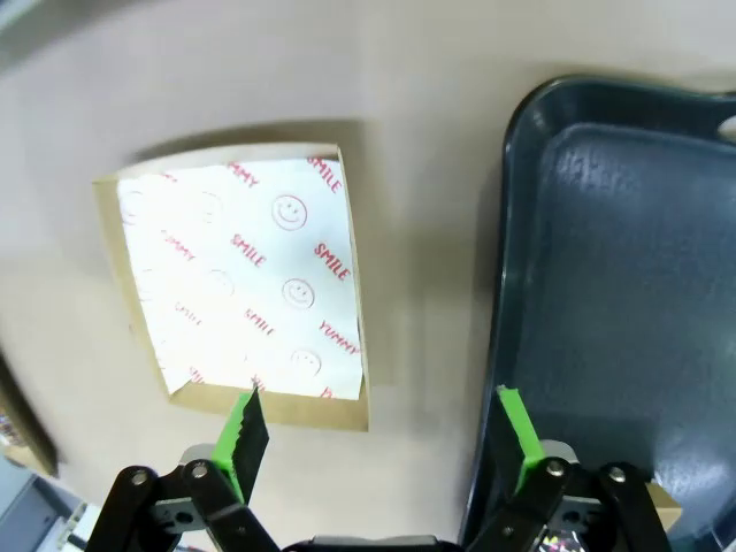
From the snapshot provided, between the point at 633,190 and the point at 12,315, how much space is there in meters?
0.48

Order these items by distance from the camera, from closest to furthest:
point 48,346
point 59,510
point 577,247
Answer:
point 577,247
point 48,346
point 59,510

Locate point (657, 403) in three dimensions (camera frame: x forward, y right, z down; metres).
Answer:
(0.197, 0.165, 0.068)

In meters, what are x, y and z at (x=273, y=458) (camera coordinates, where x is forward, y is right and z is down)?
(0.283, -0.074, 0.127)

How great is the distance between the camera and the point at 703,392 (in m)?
0.19

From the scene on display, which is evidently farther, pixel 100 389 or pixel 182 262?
pixel 100 389

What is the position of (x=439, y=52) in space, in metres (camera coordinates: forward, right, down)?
(0.147, 0.026, -0.093)

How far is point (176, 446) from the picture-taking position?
30.6cm

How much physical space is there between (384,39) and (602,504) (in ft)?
0.57

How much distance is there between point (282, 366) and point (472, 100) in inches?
6.63

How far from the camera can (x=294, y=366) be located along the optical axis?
22.8cm

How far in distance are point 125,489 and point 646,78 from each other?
0.22 m

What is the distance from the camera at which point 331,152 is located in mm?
164

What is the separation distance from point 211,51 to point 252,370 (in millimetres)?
174

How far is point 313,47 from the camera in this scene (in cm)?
15.4

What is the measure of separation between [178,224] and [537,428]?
22.7cm

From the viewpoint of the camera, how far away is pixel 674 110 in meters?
0.12

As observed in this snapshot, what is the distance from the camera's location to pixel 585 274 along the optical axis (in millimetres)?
174

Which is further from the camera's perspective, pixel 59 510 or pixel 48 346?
pixel 59 510

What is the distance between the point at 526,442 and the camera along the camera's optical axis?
0.327 ft

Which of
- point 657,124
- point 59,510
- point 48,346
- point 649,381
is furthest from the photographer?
point 59,510

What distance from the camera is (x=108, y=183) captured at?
175mm
